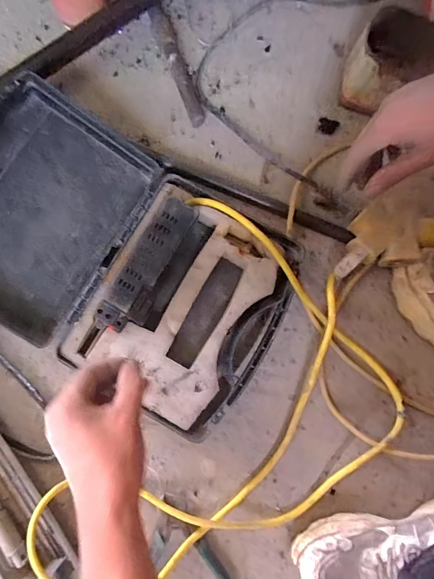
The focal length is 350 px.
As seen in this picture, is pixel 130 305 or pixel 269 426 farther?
pixel 269 426

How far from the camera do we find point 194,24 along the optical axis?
2.081 feet

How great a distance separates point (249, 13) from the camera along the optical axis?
65.2cm

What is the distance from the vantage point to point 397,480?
1.655ft

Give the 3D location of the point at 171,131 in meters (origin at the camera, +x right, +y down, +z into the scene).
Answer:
(-0.084, -0.235, 0.563)

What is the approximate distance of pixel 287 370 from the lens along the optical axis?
0.509m

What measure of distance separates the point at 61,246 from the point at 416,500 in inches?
22.56

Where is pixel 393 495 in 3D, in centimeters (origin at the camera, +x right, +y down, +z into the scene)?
(21.6, 27.6, 49.9)

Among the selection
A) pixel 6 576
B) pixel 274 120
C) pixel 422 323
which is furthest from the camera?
pixel 274 120

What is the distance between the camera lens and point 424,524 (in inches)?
16.96

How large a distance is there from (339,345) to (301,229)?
17.5cm

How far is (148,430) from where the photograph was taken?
43.2cm

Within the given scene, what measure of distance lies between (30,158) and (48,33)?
27.0 centimetres

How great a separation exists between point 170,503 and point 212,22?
73.1cm

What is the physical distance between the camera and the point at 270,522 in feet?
1.440

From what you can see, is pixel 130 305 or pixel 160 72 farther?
pixel 160 72

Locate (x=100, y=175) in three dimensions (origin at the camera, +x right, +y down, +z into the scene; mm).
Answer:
(-173, -156, 487)

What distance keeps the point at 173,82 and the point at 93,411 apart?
1.738 feet

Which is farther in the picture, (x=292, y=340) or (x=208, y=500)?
(x=292, y=340)

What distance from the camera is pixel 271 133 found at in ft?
1.996

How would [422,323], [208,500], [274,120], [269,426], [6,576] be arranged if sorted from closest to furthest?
[6,576] < [208,500] < [269,426] < [422,323] < [274,120]

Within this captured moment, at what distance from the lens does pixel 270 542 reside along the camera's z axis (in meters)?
0.442

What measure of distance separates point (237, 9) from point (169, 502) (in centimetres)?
76.0
